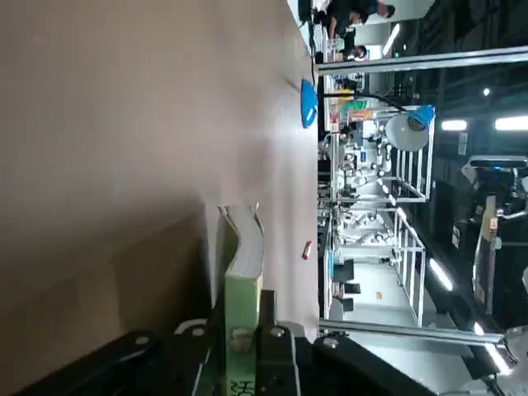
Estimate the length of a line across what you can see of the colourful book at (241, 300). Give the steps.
Physical span ≈ 1.3 cm
Endpoints: (225, 301), (259, 300)
Span in the image = √((259 − 225)² + (301 − 300)²) = 34 px
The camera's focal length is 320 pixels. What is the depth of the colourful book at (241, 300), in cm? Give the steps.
Distance = focal length × physical span / span in the image = 320 × 1.3 / 34 = 12.2 cm
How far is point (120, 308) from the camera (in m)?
0.17
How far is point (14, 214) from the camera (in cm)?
11.6
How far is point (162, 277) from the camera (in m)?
0.21
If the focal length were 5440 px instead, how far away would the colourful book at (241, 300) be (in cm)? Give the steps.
Distance = focal length × physical span / span in the image = 5440 × 1.3 / 34 = 208.0 cm
